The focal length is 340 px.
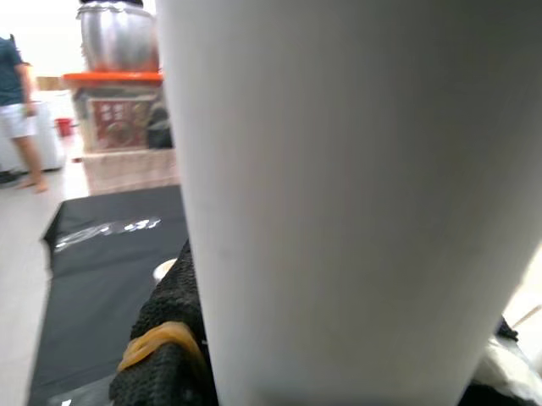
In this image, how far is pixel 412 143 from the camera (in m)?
0.04

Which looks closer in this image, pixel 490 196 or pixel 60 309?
pixel 490 196

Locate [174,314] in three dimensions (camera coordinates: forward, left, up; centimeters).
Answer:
(6.8, 1.9, -2.3)

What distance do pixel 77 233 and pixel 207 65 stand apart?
2.018ft

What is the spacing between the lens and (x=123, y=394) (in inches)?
2.39

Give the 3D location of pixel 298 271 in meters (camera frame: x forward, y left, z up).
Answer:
(0.050, -0.004, -0.010)

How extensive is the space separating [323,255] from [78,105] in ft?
3.91

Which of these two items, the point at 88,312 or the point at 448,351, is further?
the point at 88,312

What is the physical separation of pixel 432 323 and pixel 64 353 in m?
0.38

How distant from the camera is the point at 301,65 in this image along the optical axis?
0.04 metres

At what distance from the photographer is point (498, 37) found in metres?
0.04

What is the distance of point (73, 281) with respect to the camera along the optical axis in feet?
1.46

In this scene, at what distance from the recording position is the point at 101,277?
45.0cm

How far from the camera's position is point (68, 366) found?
0.32 metres

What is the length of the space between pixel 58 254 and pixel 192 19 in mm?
561

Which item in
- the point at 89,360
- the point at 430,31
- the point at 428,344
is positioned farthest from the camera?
the point at 89,360

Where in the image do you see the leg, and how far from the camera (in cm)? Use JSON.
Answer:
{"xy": [340, 204], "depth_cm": 4.4}

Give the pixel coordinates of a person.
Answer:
(17, 109)

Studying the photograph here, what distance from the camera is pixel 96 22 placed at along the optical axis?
106.7 centimetres
